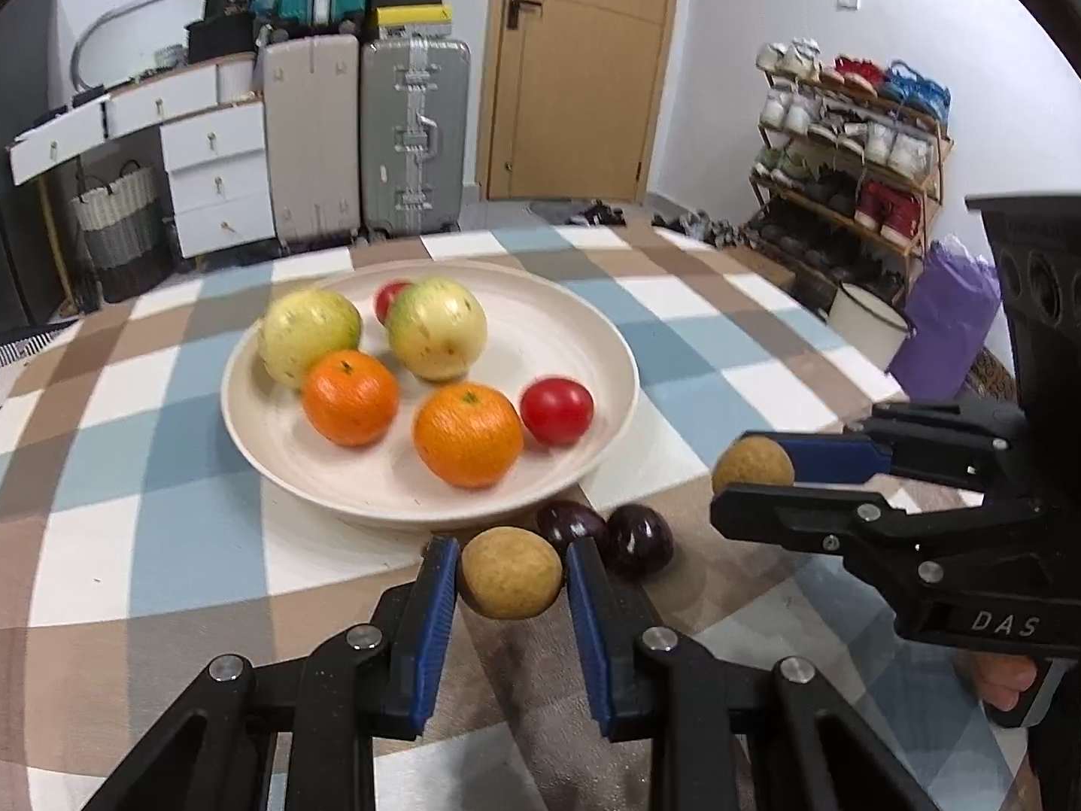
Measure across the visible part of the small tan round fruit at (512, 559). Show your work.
True span ≈ 2.5 cm
Opposite edges: (512, 526), (512, 620)
Span in the image = 620 - 526 = 94 px
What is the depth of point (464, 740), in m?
0.138
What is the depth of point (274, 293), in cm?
35.2
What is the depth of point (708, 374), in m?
0.305
